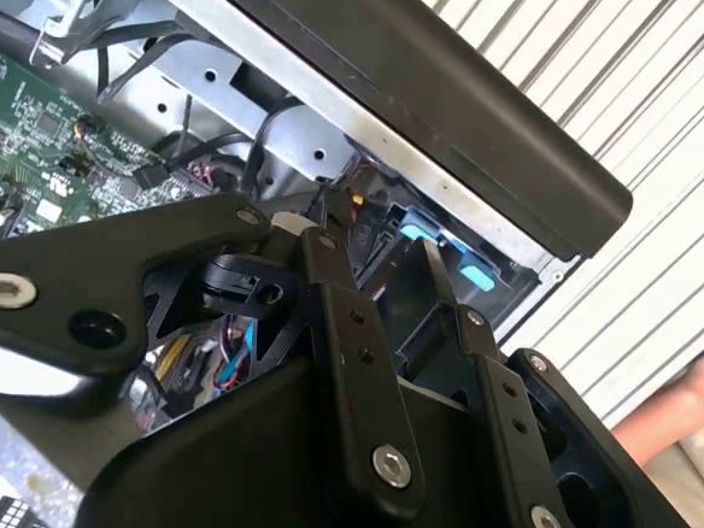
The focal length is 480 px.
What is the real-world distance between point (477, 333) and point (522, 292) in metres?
0.097

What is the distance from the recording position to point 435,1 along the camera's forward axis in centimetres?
30.0

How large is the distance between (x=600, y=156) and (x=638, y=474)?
0.309 meters

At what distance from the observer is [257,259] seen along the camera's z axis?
0.334 ft

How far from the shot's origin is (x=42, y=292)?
65mm

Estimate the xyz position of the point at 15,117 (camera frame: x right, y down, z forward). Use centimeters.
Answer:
(-20.7, -9.0, 29.1)

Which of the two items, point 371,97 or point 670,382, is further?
point 670,382

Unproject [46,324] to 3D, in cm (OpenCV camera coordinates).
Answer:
(-3.9, 0.8, 6.1)

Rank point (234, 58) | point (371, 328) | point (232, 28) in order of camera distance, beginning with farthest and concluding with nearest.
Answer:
1. point (234, 58)
2. point (232, 28)
3. point (371, 328)

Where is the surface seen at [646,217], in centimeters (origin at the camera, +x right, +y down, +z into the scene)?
(22.8, -3.6, 36.4)

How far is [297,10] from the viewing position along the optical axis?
0.145 m

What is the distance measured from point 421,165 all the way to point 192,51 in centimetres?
12.2

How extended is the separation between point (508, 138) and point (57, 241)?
0.467ft

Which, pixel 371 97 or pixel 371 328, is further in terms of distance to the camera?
pixel 371 97

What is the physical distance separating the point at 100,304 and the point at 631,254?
403 millimetres

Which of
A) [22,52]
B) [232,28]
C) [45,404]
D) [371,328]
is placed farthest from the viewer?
[22,52]

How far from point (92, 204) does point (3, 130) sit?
0.214ft

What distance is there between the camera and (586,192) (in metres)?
0.177

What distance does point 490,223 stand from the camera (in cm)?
18.0

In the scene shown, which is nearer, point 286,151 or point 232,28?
point 232,28

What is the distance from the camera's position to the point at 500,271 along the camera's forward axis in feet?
0.672

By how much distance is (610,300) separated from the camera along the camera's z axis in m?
0.393

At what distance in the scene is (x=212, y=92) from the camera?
0.723 ft
